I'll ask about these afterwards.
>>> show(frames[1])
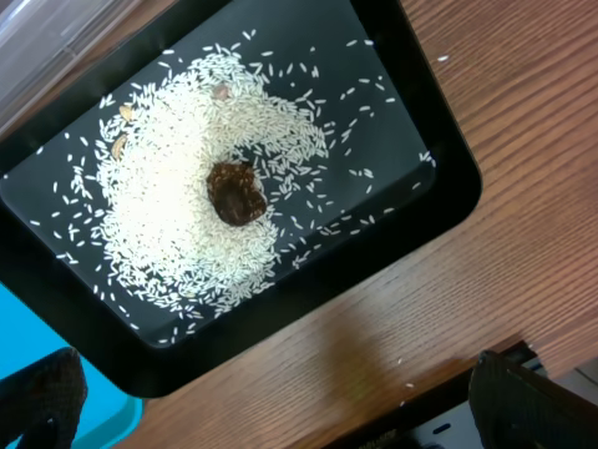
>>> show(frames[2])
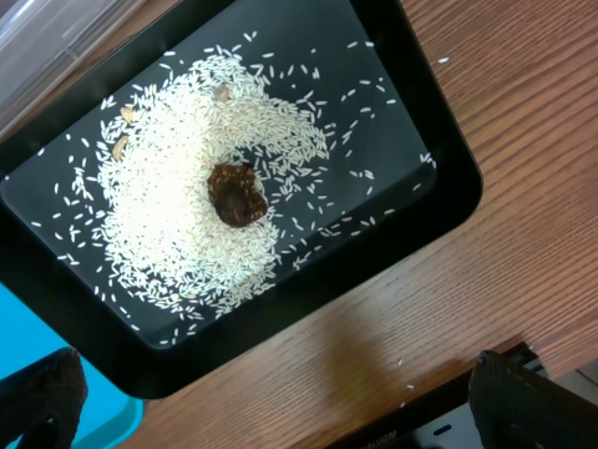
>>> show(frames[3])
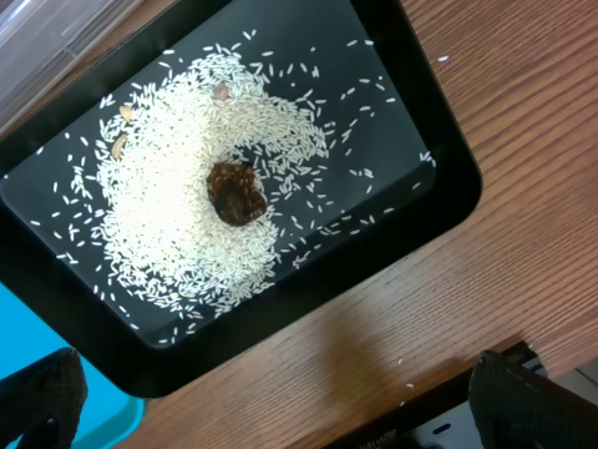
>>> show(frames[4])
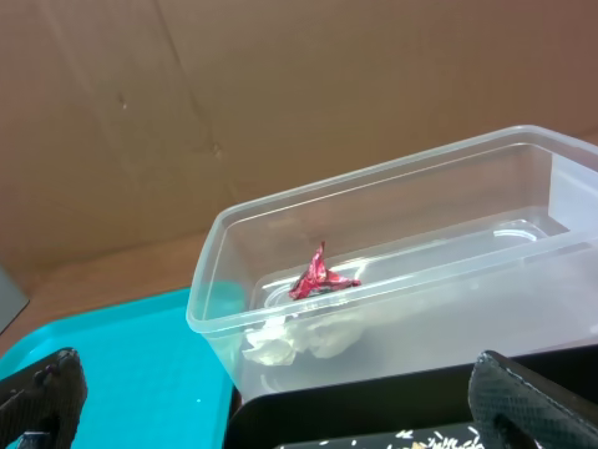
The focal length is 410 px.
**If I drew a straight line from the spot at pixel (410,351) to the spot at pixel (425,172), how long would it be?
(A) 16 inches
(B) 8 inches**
(B) 8 inches

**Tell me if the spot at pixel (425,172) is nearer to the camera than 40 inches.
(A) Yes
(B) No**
(A) Yes

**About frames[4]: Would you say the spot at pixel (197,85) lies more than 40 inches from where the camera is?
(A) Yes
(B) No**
(B) No

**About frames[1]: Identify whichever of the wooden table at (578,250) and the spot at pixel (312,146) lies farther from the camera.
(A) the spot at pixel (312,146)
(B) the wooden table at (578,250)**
(B) the wooden table at (578,250)

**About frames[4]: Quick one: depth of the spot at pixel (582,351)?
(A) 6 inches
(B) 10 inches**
(B) 10 inches

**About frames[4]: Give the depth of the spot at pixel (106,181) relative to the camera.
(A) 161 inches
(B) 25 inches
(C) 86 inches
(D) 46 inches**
(B) 25 inches

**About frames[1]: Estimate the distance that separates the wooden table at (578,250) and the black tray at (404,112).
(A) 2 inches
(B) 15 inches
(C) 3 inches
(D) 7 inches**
(D) 7 inches

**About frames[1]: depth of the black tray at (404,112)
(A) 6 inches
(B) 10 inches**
(B) 10 inches

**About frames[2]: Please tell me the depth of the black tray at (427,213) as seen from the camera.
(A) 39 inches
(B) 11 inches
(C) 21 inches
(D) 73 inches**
(B) 11 inches

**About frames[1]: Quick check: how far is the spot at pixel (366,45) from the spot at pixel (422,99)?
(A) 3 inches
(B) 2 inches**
(B) 2 inches

